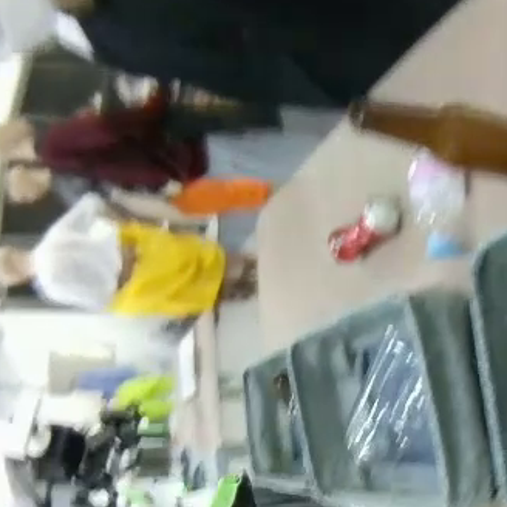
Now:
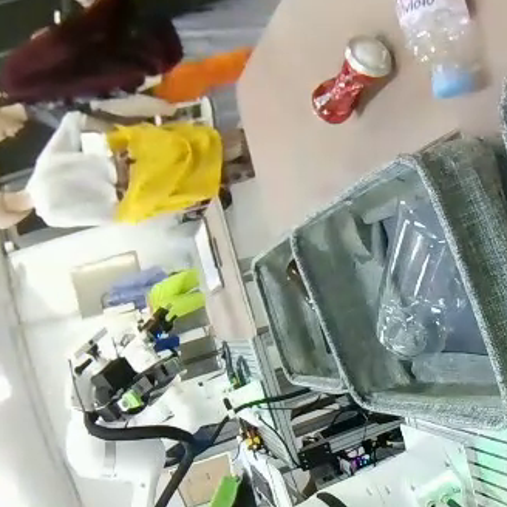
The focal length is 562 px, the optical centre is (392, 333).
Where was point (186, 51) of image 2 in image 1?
[210, 169]
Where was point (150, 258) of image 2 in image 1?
[127, 356]
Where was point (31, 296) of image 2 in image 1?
[4, 359]
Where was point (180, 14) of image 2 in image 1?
[212, 133]
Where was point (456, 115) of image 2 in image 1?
[441, 271]
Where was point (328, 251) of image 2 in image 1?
[316, 366]
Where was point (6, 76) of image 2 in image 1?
[46, 143]
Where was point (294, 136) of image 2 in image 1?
[302, 267]
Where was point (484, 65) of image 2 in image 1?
[469, 237]
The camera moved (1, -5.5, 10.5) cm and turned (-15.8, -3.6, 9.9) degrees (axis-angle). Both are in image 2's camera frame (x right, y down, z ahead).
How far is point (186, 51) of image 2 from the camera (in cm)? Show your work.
Match in image 1: (210, 169)
Lens distortion: too large to triangulate
Depth ≈ 173.4 cm
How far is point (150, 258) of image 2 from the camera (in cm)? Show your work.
Match in image 1: (127, 356)
Lens distortion: too large to triangulate
Depth ≈ 515.5 cm
